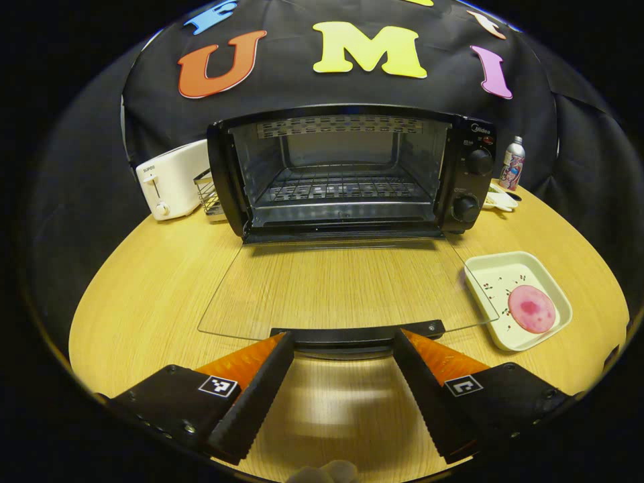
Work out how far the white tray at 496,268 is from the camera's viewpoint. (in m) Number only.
0.202
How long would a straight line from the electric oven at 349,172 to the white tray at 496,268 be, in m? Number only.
0.309
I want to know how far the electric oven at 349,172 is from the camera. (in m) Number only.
0.381
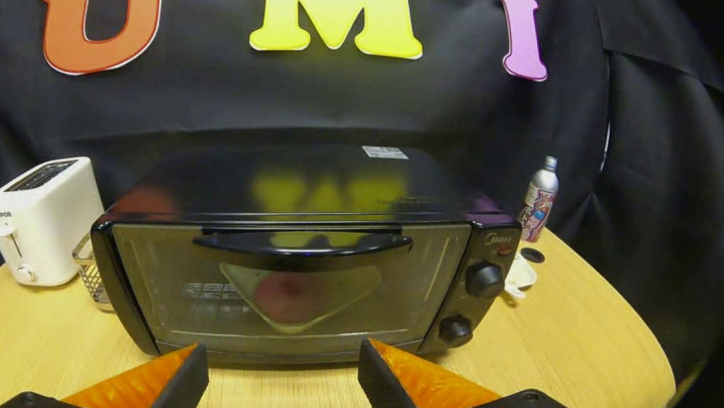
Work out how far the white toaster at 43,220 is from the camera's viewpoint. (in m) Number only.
0.232
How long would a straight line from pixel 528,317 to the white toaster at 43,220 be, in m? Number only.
0.635
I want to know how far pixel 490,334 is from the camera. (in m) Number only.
0.333
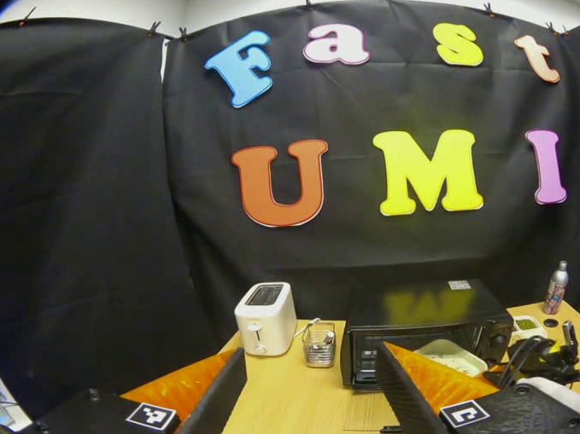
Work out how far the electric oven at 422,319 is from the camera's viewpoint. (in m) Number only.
0.405
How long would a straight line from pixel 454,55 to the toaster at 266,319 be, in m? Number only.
1.096
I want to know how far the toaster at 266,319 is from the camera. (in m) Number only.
0.574
